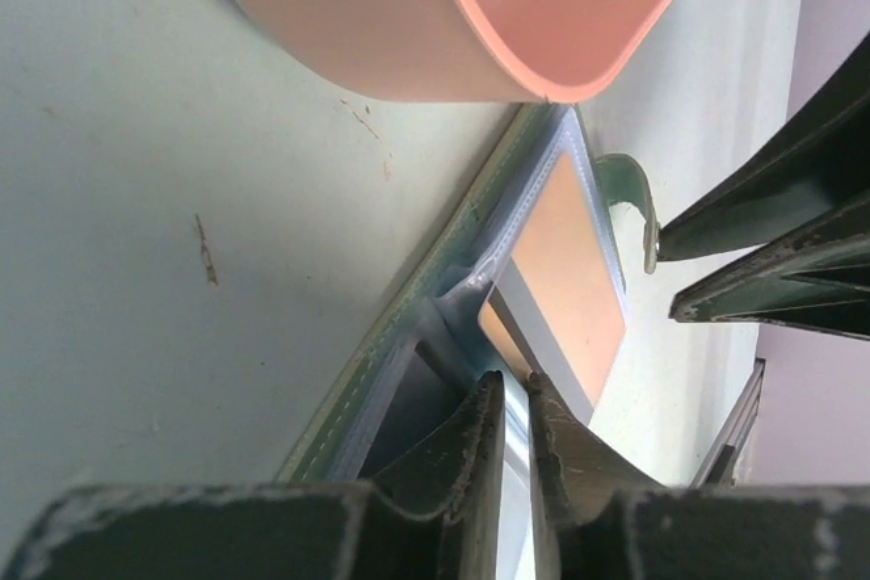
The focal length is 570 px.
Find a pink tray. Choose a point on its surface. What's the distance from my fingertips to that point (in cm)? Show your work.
Where the fingertips would meet: pixel (514, 384), depth ≈ 14.9 cm
Pink tray: pixel (403, 49), depth ≈ 7.0 cm
Ahead = object depth − fingertip depth = 7.0 − 14.9 = -7.9 cm
Right of the fingertips ≈ -1.3 cm
Down from the fingertips ≈ -5.1 cm
Straight-line distance = √(ahead² + right² + down²) = √((-7.9)² + (-1.3)² + (-5.1)²) = 9.5 cm
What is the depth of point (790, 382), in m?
0.72
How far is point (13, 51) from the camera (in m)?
0.06
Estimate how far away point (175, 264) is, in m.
0.08
